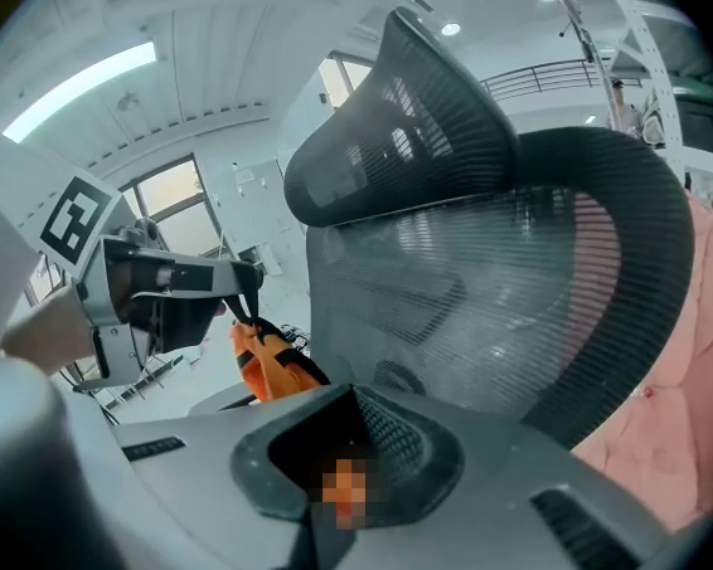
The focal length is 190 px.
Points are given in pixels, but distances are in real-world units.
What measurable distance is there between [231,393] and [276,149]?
3.29 metres

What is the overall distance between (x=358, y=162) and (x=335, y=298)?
240mm

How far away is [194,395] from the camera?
1430mm

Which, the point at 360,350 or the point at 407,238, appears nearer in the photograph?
the point at 407,238

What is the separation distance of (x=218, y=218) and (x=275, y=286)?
1100 mm

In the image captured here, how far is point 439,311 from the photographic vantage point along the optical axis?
0.20 meters

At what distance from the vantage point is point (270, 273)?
7.593 feet

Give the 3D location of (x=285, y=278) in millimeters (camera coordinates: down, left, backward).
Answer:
(-89, 956, -2464)

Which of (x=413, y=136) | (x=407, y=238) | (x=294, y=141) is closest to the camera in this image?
(x=413, y=136)

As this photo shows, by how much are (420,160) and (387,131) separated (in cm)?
4.6

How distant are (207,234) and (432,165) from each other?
331.9cm

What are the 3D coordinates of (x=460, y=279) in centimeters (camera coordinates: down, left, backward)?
(-0.6, -10.3, -17.6)

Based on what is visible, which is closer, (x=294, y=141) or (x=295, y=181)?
(x=295, y=181)

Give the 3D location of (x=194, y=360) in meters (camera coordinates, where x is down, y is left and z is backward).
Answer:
(0.974, 2.113, -1.918)

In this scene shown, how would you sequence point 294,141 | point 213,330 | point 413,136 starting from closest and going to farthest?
point 413,136, point 213,330, point 294,141

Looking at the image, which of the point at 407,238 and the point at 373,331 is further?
the point at 373,331

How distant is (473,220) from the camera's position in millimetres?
145

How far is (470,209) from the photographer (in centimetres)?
14.3

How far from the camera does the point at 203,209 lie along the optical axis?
2.28 metres

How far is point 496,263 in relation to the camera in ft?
0.47

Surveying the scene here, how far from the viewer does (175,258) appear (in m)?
0.11

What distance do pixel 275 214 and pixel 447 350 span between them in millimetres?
2539

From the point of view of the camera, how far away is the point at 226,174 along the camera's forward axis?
1804mm
